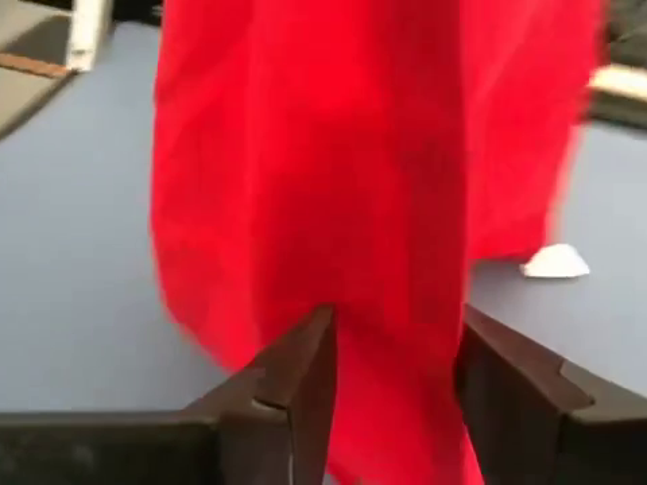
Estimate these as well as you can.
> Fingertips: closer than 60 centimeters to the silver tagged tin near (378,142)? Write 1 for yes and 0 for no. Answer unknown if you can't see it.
unknown
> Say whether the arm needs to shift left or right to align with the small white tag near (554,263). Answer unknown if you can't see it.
right
